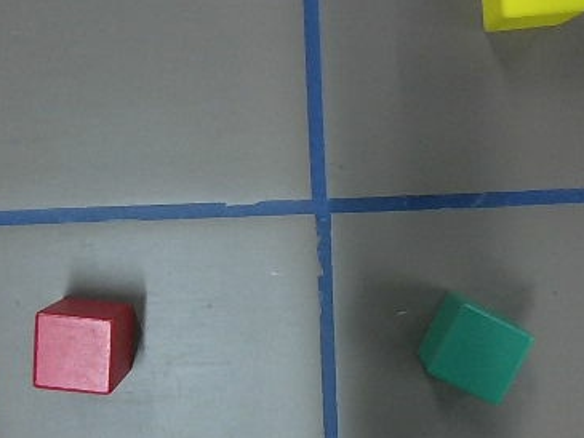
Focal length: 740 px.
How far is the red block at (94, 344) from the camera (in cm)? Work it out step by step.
True size ≈ 6.9 cm
Edge pixels: (34, 340), (137, 348)
Apparent size = √((137 - 34)² + (348 - 340)²) = 103 px
Depth = focal length × true size / apparent size = 740 × 6.9 / 103 = 49.6 cm
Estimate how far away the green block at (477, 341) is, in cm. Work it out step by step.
True size ≈ 5.2 cm
Edge pixels: (454, 388), (492, 312)
Apparent size = √((492 - 454)² + (388 - 312)²) = 85 px
Depth = focal length × true size / apparent size = 740 × 5.2 / 85 = 45.3 cm
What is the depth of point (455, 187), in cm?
48.4
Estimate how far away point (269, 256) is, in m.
0.493
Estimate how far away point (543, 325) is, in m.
0.497
